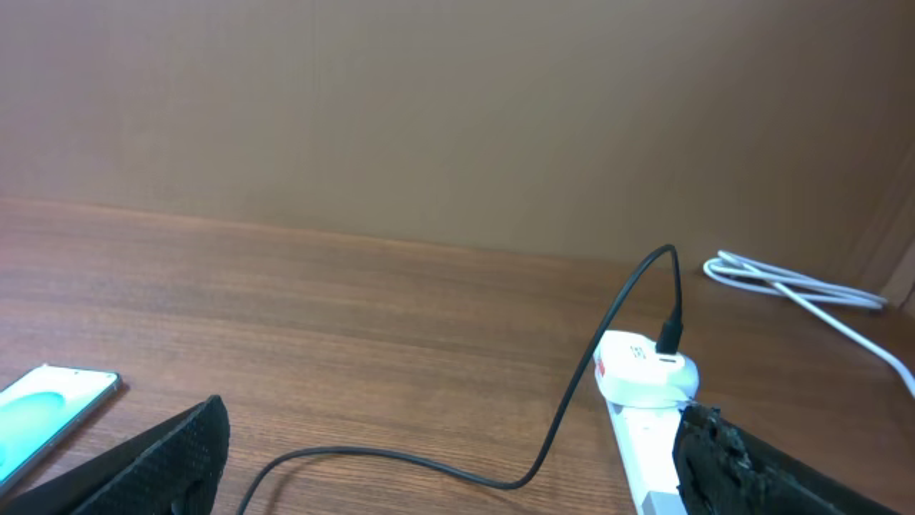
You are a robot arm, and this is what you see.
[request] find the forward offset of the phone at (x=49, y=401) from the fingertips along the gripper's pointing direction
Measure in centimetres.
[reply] 17.5 centimetres
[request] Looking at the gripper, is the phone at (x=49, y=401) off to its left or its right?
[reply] left
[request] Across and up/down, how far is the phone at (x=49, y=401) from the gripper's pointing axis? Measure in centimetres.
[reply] 28.2 centimetres left, 15.4 centimetres down
